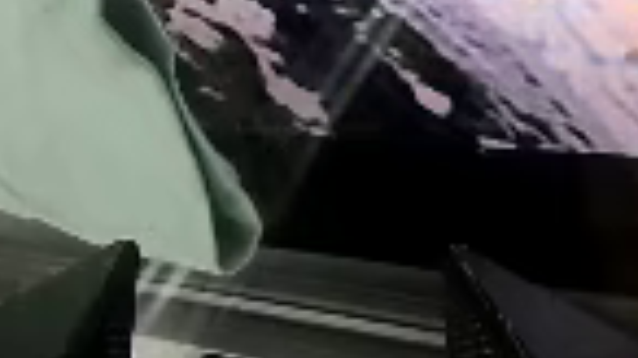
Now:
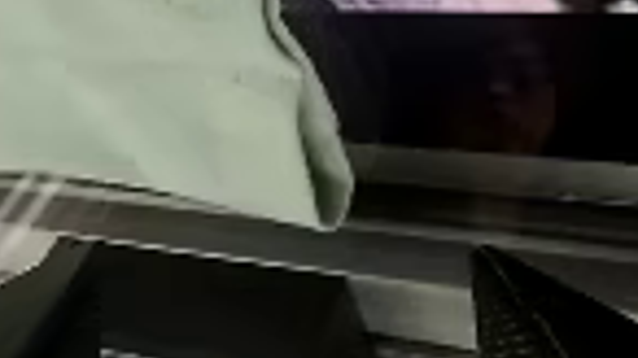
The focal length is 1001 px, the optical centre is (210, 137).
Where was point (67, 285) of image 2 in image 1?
on the gripper
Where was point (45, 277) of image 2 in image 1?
on the gripper
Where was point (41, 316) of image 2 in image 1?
on the gripper
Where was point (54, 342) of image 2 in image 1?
on the gripper
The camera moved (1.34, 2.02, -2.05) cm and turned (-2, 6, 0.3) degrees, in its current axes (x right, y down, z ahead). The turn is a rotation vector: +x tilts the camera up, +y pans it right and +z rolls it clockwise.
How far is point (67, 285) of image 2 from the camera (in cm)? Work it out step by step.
In image 1: it moves with the camera, so can't triangulate
Depth ≈ 15.3 cm
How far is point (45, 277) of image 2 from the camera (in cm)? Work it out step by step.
In image 1: it moves with the camera, so can't triangulate
Depth ≈ 15.8 cm
